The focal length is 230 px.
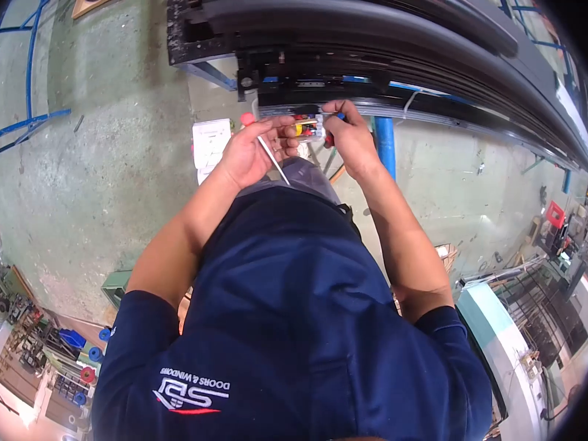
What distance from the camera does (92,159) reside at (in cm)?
103.8

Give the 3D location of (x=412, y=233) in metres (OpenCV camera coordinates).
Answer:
(0.183, 0.020, 0.314)

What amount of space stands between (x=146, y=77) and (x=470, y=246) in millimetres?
3075

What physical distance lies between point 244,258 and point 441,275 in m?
0.30

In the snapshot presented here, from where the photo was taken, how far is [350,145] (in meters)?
0.31

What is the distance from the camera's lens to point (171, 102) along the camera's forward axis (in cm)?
100.1

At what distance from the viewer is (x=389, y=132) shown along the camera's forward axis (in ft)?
1.74

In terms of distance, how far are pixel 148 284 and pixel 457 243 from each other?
2.38 metres

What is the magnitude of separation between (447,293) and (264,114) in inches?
18.72

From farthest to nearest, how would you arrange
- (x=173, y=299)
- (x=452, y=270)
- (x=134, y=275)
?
(x=452, y=270), (x=173, y=299), (x=134, y=275)

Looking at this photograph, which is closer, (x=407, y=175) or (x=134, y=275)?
(x=134, y=275)

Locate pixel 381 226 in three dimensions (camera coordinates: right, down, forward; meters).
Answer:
(0.143, 0.009, 0.351)

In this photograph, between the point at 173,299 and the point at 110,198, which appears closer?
the point at 173,299

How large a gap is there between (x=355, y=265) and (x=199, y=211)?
0.24 meters

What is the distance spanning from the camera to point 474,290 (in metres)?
2.04

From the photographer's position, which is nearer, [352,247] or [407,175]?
[352,247]

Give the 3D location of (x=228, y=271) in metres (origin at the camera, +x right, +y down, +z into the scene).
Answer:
(-0.079, 0.062, 0.263)

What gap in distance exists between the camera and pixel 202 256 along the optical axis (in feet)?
1.08

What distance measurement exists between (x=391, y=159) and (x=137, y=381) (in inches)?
26.33

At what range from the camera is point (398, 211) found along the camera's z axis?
320 millimetres

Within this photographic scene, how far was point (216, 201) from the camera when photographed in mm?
342

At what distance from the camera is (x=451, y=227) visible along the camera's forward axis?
167.6 cm

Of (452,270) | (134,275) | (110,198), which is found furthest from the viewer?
(452,270)
